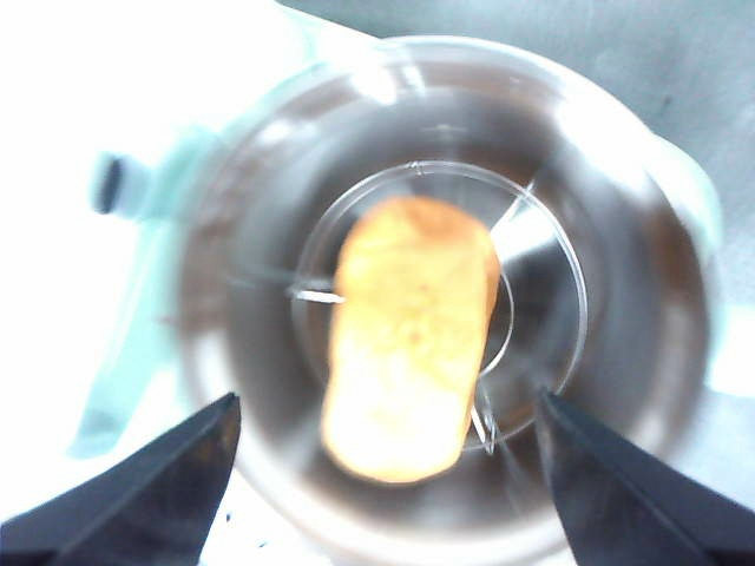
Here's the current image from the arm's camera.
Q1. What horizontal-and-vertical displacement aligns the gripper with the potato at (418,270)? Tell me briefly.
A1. Slide 0.9 centimetres right and 1.7 centimetres up.

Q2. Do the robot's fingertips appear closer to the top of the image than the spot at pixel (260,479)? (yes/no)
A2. Yes.

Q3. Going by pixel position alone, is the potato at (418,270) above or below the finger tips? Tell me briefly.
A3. The potato at (418,270) appears above the finger tips in the photo.

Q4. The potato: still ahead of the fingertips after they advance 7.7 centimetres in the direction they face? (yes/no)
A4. No.

